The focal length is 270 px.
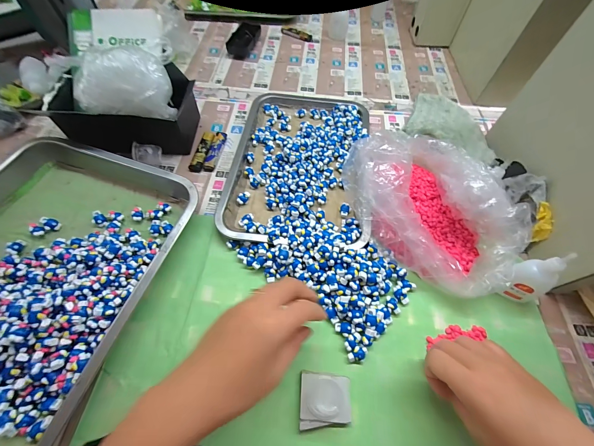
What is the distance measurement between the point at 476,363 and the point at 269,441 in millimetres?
200

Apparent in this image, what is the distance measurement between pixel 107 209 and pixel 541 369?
1.857 ft

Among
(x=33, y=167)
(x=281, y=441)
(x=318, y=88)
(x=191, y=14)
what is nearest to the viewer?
(x=281, y=441)

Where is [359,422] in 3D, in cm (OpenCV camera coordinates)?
(6.2, 19.7, 26.3)

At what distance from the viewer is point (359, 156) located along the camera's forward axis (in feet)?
1.313

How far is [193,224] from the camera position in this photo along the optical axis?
37.4 centimetres

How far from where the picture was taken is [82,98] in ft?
1.177

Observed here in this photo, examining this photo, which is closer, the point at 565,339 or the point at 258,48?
the point at 565,339

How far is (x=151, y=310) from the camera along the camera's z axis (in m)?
0.313

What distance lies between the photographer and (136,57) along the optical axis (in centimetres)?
32.6

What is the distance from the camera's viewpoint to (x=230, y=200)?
0.380 meters

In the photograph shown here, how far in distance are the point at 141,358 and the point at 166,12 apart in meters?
0.805

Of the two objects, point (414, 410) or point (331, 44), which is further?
point (331, 44)

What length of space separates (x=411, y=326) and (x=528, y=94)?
1.259 ft

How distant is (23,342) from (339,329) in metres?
0.314

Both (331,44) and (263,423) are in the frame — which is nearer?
(263,423)

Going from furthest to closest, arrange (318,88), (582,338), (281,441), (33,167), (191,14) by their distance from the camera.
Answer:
1. (191,14)
2. (318,88)
3. (33,167)
4. (582,338)
5. (281,441)

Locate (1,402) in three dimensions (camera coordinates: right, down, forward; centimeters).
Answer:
(-27.4, 16.6, 24.7)

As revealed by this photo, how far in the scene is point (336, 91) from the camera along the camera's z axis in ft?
1.779

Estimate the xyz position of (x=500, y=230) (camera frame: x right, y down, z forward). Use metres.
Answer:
(0.244, 0.009, 0.320)

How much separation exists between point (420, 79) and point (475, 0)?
0.196 m

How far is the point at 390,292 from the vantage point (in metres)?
0.327

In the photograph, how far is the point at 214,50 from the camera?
1.981 ft
